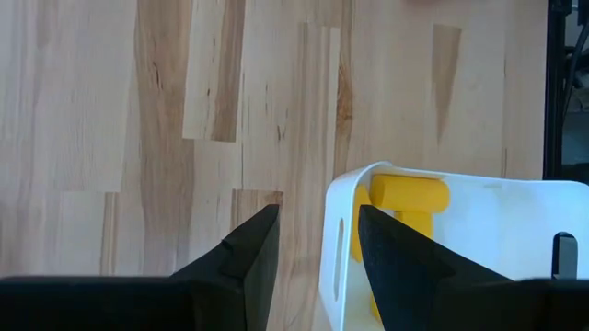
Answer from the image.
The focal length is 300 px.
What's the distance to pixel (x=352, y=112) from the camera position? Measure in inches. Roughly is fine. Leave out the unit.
11

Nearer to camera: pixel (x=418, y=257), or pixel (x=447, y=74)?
pixel (x=418, y=257)

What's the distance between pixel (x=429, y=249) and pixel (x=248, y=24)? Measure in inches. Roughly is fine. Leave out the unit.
10

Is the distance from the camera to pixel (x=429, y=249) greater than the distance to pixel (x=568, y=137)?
nope

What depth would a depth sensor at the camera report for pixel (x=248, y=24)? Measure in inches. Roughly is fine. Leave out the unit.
10

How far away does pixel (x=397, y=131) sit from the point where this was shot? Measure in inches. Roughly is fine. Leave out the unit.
11

